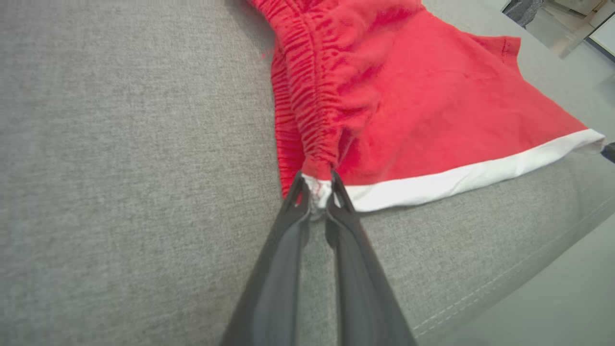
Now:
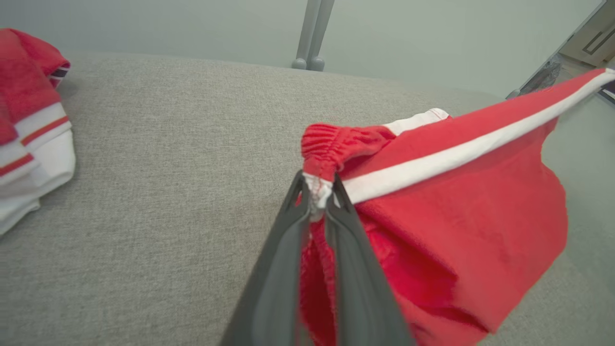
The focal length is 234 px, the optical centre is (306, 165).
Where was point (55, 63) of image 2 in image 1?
out of view
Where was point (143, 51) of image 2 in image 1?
out of view
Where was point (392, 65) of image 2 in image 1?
out of view
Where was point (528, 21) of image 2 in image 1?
out of view
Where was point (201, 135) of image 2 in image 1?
out of view
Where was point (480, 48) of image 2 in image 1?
out of view
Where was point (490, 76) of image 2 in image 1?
out of view
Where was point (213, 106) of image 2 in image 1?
out of view
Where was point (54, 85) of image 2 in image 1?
out of view
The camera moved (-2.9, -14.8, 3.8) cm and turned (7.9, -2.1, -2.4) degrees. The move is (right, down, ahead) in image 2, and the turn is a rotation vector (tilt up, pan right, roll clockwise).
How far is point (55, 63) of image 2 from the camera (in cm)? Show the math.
In image 1: out of view, so can't triangulate
Depth ~ 15.4 cm
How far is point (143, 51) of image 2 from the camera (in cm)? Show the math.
In image 1: out of view, so can't triangulate
Depth ~ 47.3 cm
